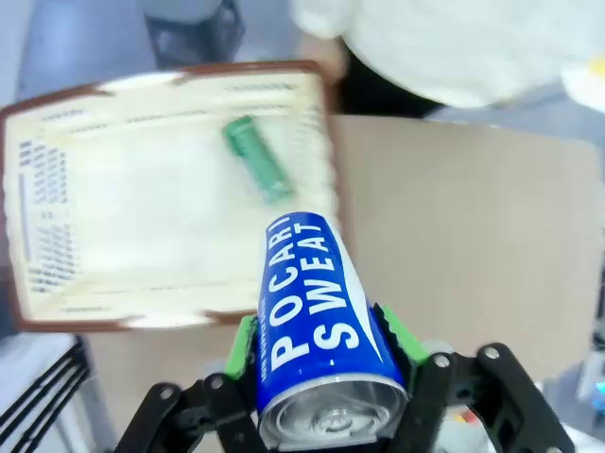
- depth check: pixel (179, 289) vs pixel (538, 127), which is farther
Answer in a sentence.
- Between pixel (179, 289) and pixel (538, 127), the one lying at greater depth is pixel (538, 127).
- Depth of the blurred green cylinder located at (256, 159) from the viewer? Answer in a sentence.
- Looking through the camera, the blurred green cylinder located at (256, 159) is about 46.0 centimetres away.
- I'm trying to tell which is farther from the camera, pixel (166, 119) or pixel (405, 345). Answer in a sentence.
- Of the pair pixel (166, 119) and pixel (405, 345), the one farther out is pixel (166, 119).
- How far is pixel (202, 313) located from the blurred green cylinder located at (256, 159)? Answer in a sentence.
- The Euclidean distance from pixel (202, 313) to the blurred green cylinder located at (256, 159) measures 22.7 centimetres.
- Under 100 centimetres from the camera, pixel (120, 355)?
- Yes
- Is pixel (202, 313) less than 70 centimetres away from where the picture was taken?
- Yes
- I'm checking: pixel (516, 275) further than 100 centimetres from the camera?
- No
